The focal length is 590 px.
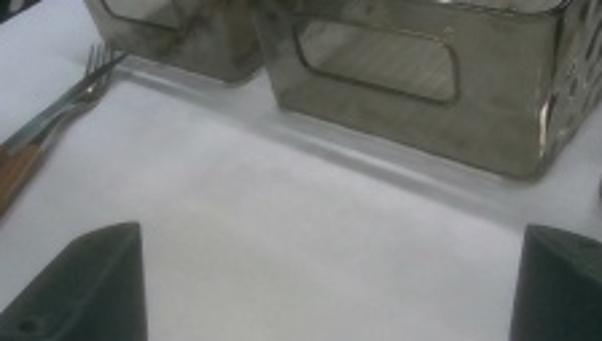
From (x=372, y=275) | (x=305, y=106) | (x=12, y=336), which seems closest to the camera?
(x=12, y=336)

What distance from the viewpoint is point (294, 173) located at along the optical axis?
0.936ft

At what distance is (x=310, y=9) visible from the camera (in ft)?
0.864

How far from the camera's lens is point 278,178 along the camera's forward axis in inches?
11.22

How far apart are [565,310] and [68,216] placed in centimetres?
26.3

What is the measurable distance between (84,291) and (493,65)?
0.185 m

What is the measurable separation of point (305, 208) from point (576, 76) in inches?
4.81

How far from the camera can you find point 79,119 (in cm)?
37.0

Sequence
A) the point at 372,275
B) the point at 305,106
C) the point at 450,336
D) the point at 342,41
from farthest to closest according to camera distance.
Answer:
the point at 305,106 > the point at 342,41 > the point at 372,275 > the point at 450,336

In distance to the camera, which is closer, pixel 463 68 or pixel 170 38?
pixel 463 68

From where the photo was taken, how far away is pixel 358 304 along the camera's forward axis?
0.718 feet

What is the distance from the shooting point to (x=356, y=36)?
0.873 ft

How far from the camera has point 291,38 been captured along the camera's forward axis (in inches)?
11.24

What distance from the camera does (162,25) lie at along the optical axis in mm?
368

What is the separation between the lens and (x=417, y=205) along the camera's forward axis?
0.828 ft

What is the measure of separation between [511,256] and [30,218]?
236 millimetres

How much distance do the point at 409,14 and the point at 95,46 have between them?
0.965ft

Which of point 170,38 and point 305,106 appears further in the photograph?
point 170,38

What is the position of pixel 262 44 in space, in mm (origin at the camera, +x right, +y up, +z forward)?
(-20, 64, 304)

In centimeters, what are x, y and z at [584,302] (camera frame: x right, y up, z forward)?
(4.0, -1.9, 8.2)

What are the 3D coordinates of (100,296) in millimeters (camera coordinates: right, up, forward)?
(-26, -17, 75)

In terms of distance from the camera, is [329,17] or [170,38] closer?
[329,17]

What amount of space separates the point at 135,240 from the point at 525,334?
66 mm
